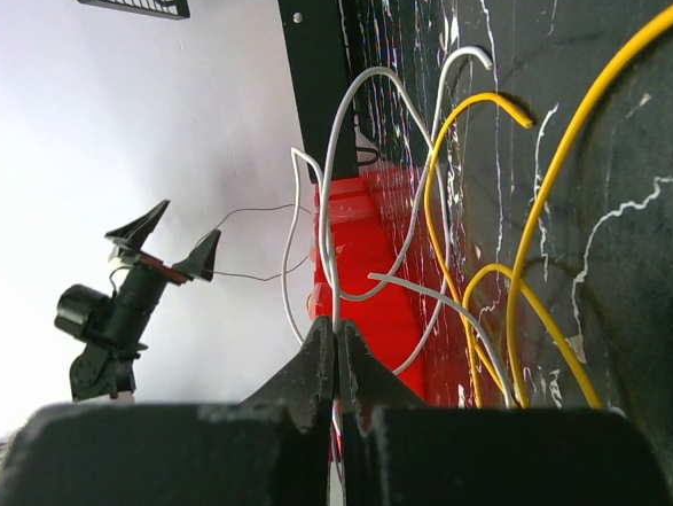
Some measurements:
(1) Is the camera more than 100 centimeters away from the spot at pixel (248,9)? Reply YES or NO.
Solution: NO
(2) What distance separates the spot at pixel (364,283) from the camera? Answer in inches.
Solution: 16.3 inches
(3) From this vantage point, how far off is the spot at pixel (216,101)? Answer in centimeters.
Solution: 72.5 centimeters
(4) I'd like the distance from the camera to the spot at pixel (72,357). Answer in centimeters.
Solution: 93.7 centimeters
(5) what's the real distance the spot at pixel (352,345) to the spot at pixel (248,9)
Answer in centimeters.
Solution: 69.1 centimeters
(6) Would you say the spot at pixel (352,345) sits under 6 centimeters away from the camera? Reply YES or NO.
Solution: NO
